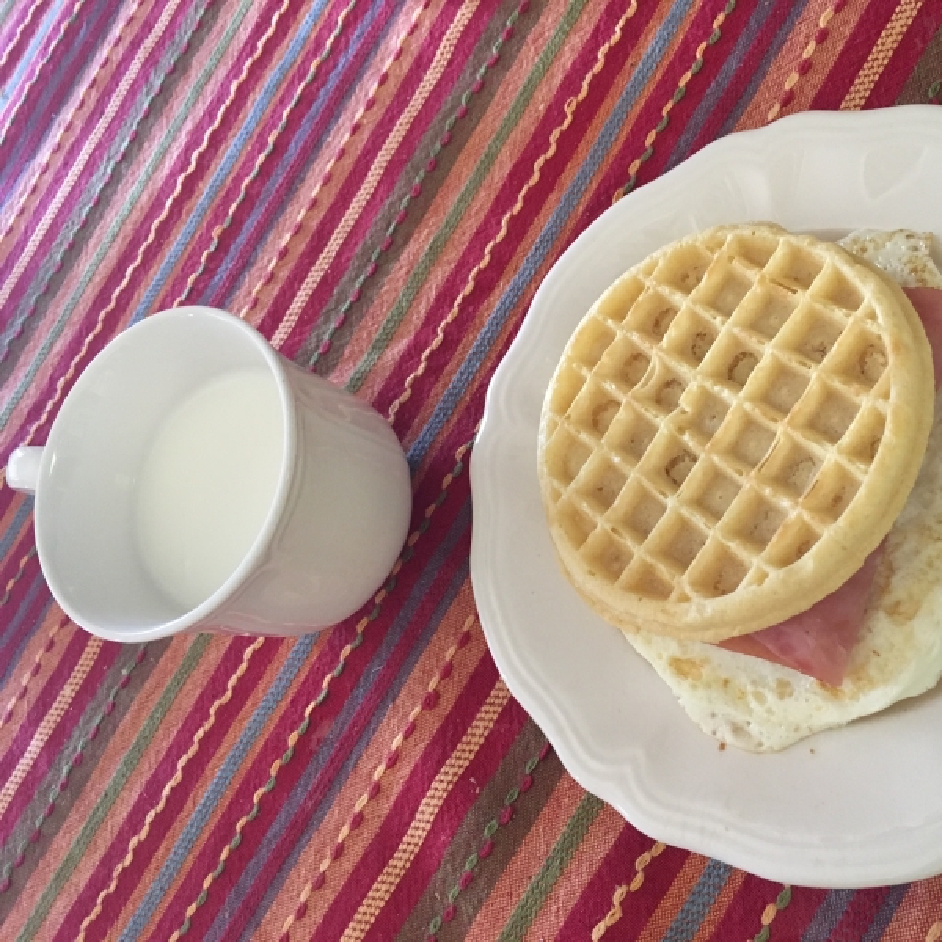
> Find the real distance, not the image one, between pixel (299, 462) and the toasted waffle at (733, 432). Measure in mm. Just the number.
104
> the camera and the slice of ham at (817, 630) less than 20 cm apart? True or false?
false
